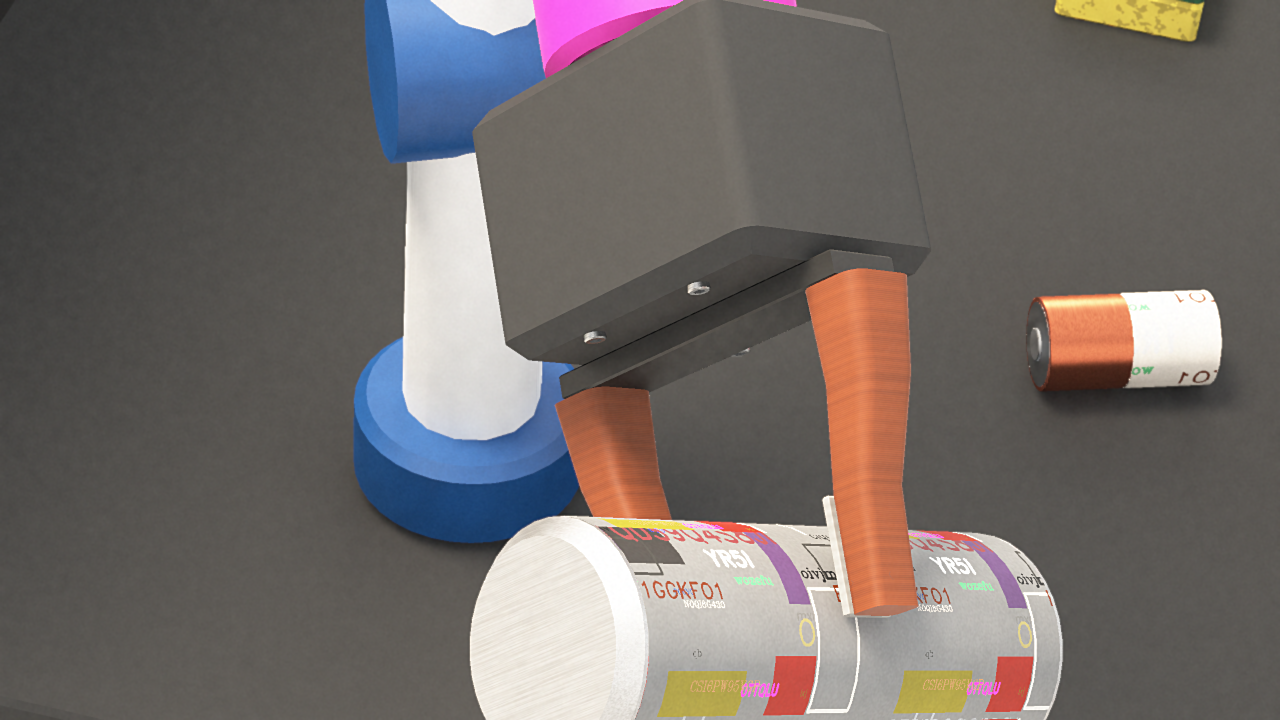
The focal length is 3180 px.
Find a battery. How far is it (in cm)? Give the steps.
Location: (1123, 340)
Endpoints: (1026, 344), (1220, 336)
Span in the image = sqrt((1220 - 1026)^2 + (344 - 336)^2) = 194 px
Real span ≈ 6.7 cm
Distance = focal length * real span / span in the image = 3180 * 6.7 / 194 = 109.8 cm
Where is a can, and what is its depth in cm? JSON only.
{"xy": [754, 628], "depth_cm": 64.3}
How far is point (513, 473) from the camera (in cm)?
102.1
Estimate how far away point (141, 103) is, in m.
1.199
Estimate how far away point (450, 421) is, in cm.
102.3
